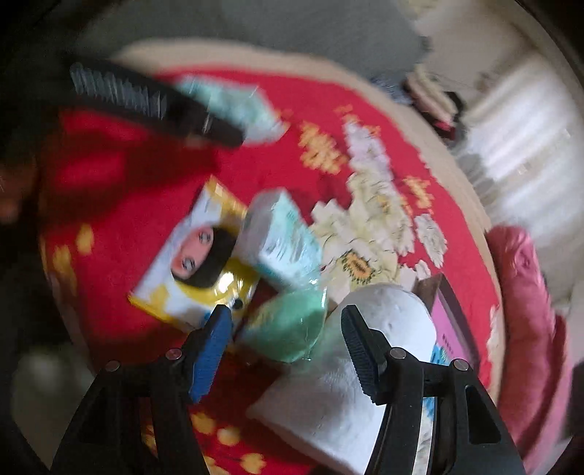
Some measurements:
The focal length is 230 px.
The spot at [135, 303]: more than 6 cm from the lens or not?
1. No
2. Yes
2
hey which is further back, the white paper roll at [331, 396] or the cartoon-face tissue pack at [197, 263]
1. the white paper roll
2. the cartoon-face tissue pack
2
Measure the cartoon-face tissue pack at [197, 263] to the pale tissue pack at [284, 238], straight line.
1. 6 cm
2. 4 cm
1
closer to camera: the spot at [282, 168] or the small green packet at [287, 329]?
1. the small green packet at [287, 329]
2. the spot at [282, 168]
1
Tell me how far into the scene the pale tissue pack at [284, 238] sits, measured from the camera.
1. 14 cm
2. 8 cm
1
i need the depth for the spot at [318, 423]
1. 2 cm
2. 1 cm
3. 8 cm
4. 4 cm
3
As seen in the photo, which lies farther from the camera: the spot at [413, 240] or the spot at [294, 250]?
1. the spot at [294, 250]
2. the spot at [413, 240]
2
